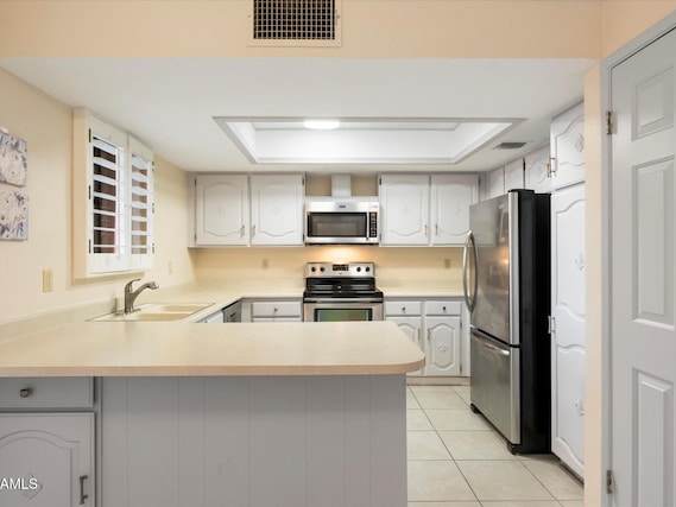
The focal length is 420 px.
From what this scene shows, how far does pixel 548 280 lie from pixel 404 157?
1638 mm

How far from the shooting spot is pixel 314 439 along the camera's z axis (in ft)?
5.02

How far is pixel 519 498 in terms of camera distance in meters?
2.22

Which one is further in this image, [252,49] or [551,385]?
[551,385]

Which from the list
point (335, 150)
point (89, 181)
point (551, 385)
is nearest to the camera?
point (89, 181)

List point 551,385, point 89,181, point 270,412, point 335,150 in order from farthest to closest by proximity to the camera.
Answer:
point 335,150 > point 551,385 > point 89,181 > point 270,412

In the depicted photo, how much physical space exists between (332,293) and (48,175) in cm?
253

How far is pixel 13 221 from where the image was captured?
5.61 feet

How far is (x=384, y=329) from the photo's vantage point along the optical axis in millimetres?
1967

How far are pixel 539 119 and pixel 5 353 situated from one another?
2809mm

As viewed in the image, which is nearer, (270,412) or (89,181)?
(270,412)

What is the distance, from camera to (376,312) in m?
3.92

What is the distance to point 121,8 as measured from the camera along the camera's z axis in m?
1.65

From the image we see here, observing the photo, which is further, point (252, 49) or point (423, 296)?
point (423, 296)

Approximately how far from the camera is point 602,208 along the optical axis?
1772 millimetres

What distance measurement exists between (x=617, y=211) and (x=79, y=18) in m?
2.27

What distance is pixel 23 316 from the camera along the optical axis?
5.85 ft

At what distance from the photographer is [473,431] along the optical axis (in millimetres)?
3020

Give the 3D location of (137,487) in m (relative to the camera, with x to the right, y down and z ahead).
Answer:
(-0.73, 0.85, 1.50)

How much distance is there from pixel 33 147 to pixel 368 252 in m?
3.16

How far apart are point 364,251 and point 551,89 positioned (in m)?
2.64

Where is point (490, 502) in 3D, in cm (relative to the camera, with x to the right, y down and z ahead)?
(77, 127, 217)

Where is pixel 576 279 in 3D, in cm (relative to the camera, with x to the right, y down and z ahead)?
(124, 14, 224)
